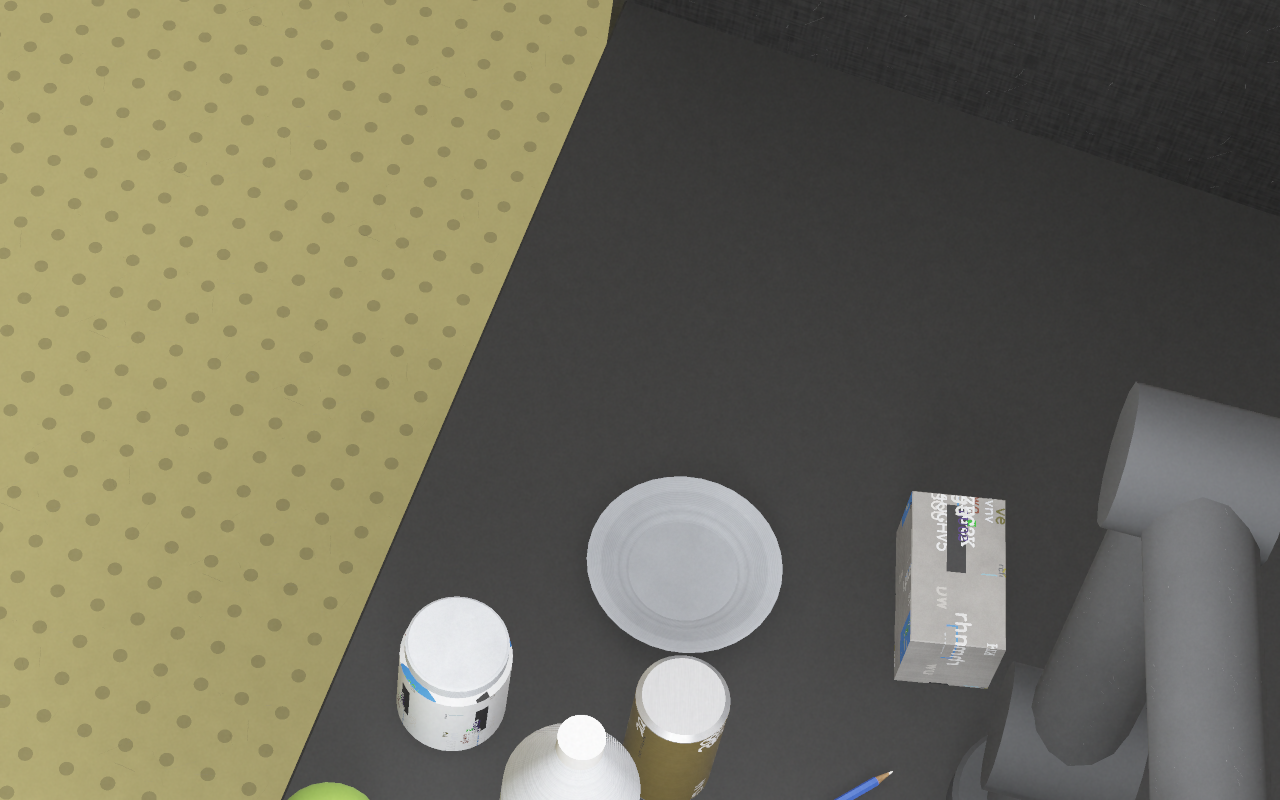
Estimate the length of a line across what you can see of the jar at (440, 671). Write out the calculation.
Actual size ~ 7.7 cm
Edges: (399, 667), (509, 679)
Apparent size = sqrt((509 - 399)**2 + (679 - 667)**2) = 111 px
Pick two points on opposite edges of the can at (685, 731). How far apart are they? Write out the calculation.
Actual size ~ 6.4 cm
Edges: (629, 718), (719, 740)
Apparent size = sqrt((719 - 629)**2 + (740 - 718)**2) = 93 px
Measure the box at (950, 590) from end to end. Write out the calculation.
Actual size ~ 14.0 cm
Edges: (949, 684), (952, 495)
Apparent size = sqrt((952 - 949)**2 + (684 - 495)**2) = 189 px
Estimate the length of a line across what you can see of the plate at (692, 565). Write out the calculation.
Actual size ~ 14.6 cm
Edges: (587, 565), (781, 565)
Apparent size = 781 - 587 = 194 px
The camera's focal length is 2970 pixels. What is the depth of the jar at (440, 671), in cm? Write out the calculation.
Depth = focal length * actual size / apparent size = 2970 * 7.7 / 111 = 206.0 cm
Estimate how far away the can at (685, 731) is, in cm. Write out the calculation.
Depth = focal length * actual size / apparent size = 2970 * 6.4 / 93 = 204.4 cm
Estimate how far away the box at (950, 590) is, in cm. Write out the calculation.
Depth = focal length * actual size / apparent size = 2970 * 14.0 / 189 = 220.0 cm
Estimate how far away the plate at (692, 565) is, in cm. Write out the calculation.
Depth = focal length * actual size / apparent size = 2970 * 14.6 / 194 = 223.5 cm
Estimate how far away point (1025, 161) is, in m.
2.45
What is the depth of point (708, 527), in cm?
224.8
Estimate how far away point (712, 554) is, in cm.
223.7
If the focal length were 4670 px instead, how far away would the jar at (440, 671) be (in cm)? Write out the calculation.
Depth = focal length * actual size / apparent size = 4670 * 7.7 / 111 = 324.0 cm
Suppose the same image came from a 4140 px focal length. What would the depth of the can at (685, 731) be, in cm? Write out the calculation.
Depth = focal length * actual size / apparent size = 4140 * 6.4 / 93 = 284.9 cm
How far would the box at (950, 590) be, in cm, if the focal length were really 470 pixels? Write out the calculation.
Depth = focal length * actual size / apparent size = 470 * 14.0 / 189 = 34.8 cm
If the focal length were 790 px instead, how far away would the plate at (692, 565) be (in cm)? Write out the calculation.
Depth = focal length * actual size / apparent size = 790 * 14.6 / 194 = 59.5 cm
